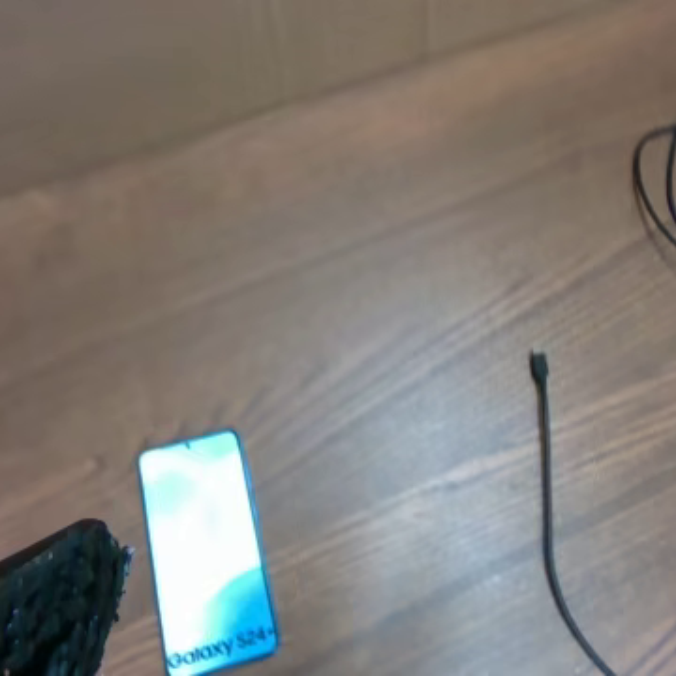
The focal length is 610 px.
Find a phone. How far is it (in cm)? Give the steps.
Position in the image: (218, 628)
Opposite edges: (152, 563), (259, 543)
Span in pixels = sqrt((259 - 152)^2 + (563 - 543)^2) = 109 px
True span: about 7.5 cm
Depth = focal length * true span / span in pixels = 610 * 7.5 / 109 = 42.0 cm
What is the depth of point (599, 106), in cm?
61.0
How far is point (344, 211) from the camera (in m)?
0.546
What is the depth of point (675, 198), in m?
0.576
